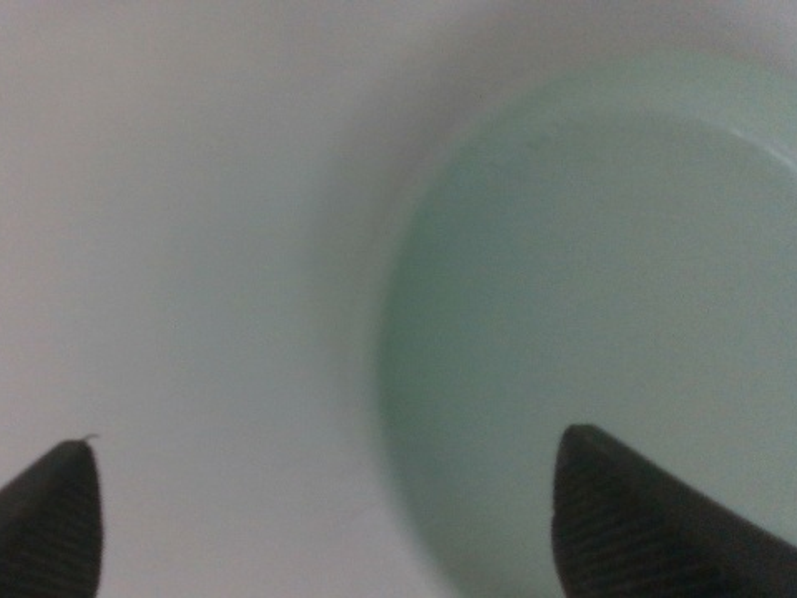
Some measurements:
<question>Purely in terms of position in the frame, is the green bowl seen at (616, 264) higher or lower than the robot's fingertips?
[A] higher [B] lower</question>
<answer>[A]</answer>
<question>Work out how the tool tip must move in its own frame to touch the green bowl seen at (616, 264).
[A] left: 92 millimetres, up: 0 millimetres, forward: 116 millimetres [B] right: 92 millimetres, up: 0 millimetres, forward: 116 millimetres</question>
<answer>[B]</answer>
